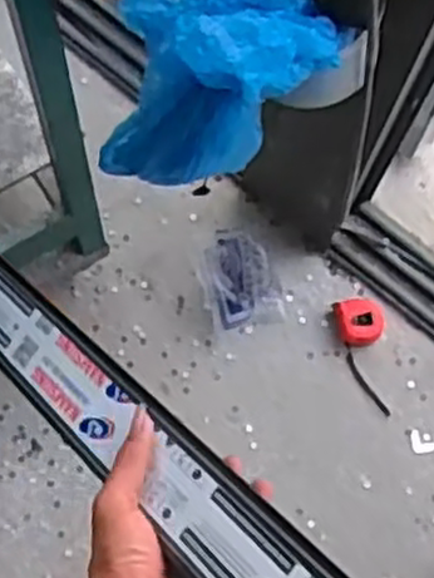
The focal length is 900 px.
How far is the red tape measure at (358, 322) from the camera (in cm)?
153.2
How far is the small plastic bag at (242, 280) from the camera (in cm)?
150.6
